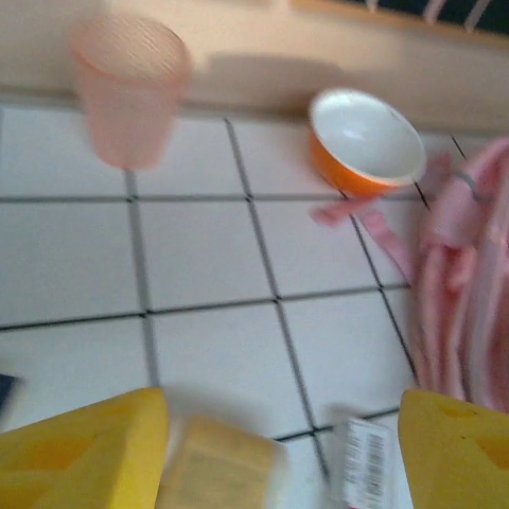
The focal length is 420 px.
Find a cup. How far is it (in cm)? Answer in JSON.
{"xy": [130, 89], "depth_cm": 28.1}
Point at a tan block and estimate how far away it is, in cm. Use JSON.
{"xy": [220, 464], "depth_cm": 21.5}
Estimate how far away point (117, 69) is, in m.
0.331
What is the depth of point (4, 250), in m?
0.282
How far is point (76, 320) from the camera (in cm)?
27.4
